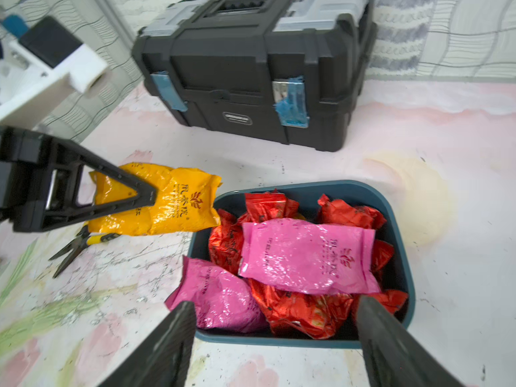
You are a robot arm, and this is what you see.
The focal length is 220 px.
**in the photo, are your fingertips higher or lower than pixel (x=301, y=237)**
In the photo, the fingertips appear lower than pixel (x=301, y=237).

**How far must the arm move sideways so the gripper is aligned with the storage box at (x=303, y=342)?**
The lateral shift required before the jaws line up with the storage box at (x=303, y=342) is 2.6 centimetres right.

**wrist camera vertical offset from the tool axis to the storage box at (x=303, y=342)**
From the hand camera's perspective, the storage box at (x=303, y=342) is offset from the gripper centerline by 12.3 centimetres down.

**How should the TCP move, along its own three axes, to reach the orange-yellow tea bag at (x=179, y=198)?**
The hand-frame displacement from the fingertips to the orange-yellow tea bag at (x=179, y=198) is 9.3 centimetres left, 2.2 centimetres down and 12.5 centimetres forward.

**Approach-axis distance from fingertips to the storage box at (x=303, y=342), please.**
To be level with the storage box at (x=303, y=342), the gripper must still advance 5.9 centimetres.

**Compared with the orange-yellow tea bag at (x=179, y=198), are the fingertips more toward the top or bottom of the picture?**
The fingertips are closer to the bottom edge than the orange-yellow tea bag at (x=179, y=198).

